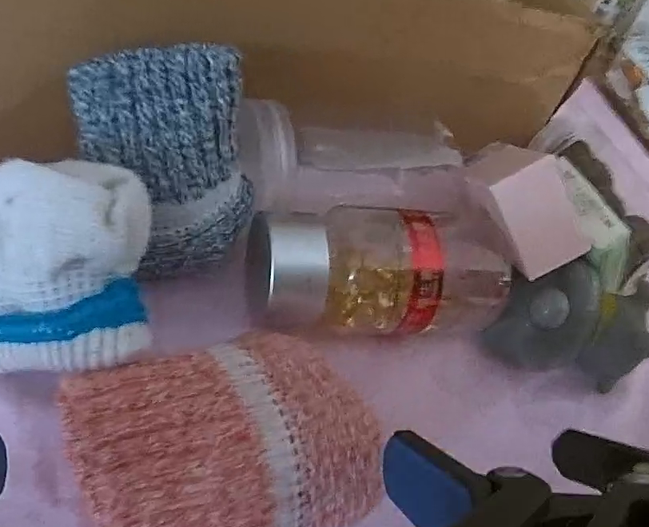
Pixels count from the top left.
(1) If you measured straight from pixel (632, 330) to pixel (320, 176) with a ruler, what would you get? A rough figure will do. Write numbers in words.
Solution: Fourteen centimetres
(2) Camera-to-pixel (183, 456) range? A rough figure will do. Write numbers in words.
Solution: Fourteen centimetres
(3) Which is further off, pixel (320, 176) or pixel (640, 267)?
Solution: Pixel (640, 267)
(4) what depth is pixel (595, 114) at
A rough figure will do. Write numbers in words.
Solution: Forty-two centimetres
